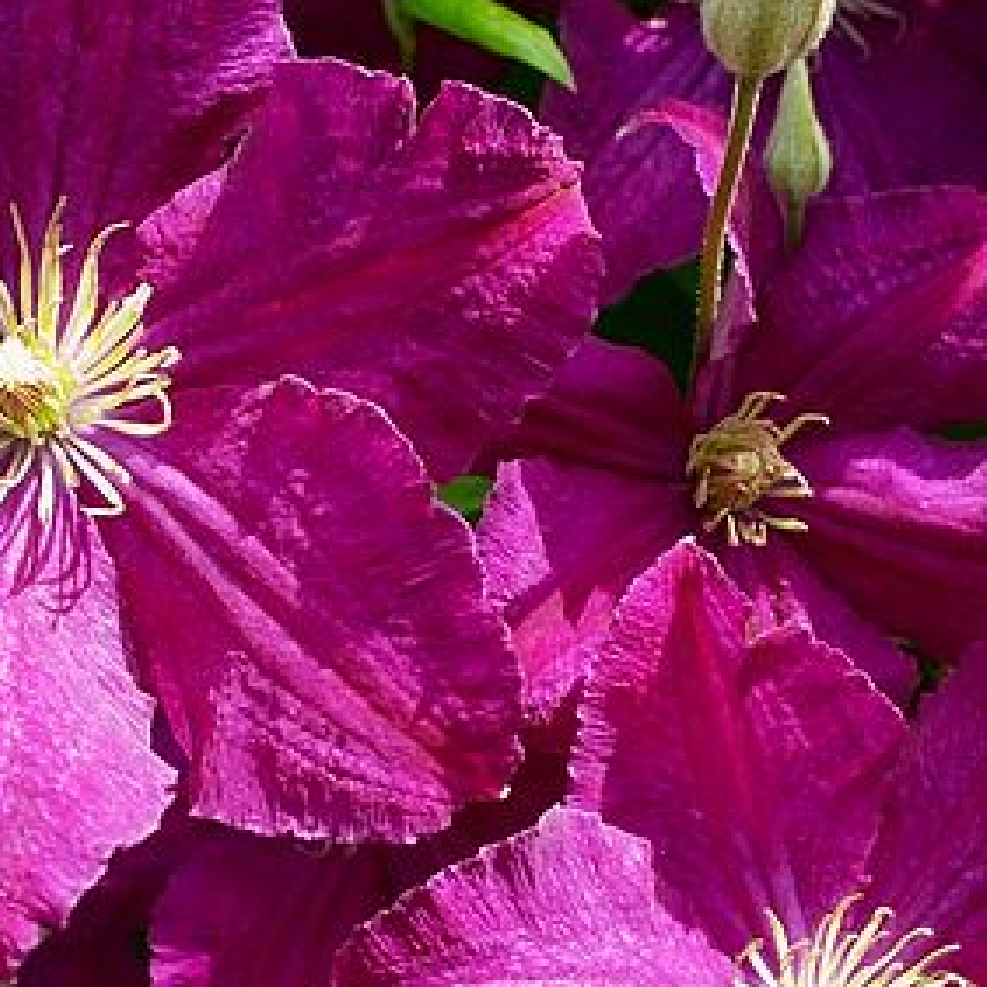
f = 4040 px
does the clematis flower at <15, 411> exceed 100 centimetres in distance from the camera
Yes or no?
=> no
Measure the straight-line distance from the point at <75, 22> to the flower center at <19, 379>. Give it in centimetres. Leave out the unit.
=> 4.2
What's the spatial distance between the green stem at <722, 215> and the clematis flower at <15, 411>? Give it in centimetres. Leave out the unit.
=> 8.5
